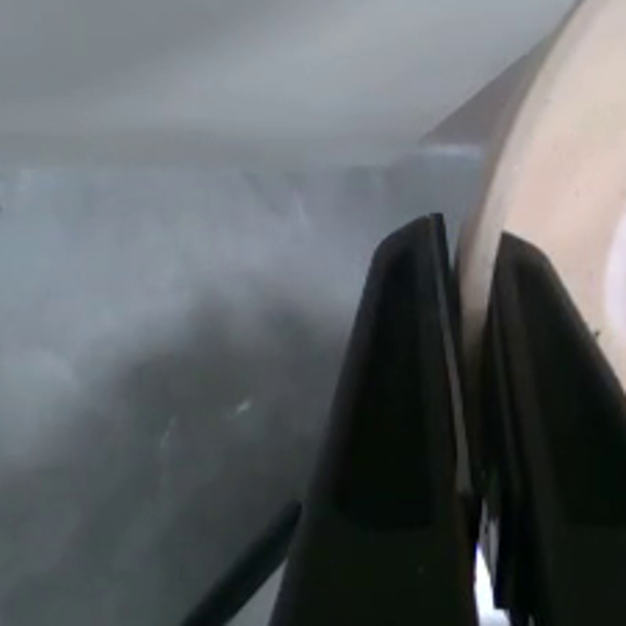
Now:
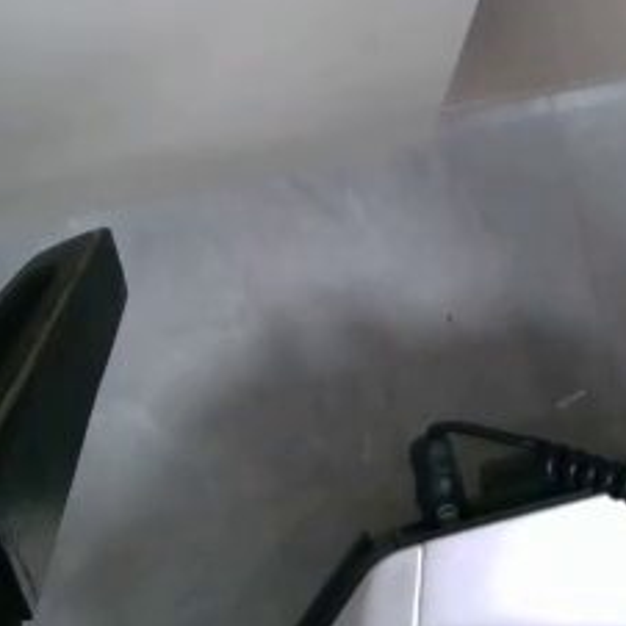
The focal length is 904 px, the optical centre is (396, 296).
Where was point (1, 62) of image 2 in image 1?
[112, 37]
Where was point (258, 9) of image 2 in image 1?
[343, 41]
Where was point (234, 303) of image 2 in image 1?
[170, 275]
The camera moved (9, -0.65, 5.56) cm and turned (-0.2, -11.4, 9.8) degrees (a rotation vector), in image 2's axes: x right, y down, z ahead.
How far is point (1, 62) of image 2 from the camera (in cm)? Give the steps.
Same point in image 1: (112, 37)
Lens distortion: small
Without the rotation = (112, 37) rotated by (0.2, 11.4, -9.8) degrees = (262, 80)
Shift in x = 262 - 1 = 261 px
Pixels from centre = 262 - 396 = -134 px
Depth = (focal length * move right - pixels from centre * move ahead) / shift = (904 * 9 - (-134) * 5.56) / 261 = (8136 - (-745.04)) / 261 = 8881.04 / 261 = 34.0 cm
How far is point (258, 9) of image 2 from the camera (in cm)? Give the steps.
Same point in image 1: (343, 41)
Lens distortion: small
Without the rotation = (343, 41) rotated by (0.2, 11.4, -9.8) degrees = (480, 34)
Shift in x = 480 - 258 = 222 px
Pixels from centre = 480 - 396 = 84 px
Depth = (focal length * move right - pixels from centre * move ahead) / shift = (904 * 9 - 84 * 5.56) / 222 = (8136 - 467.04) / 222 = 7668.96 / 222 = 34.5 cm
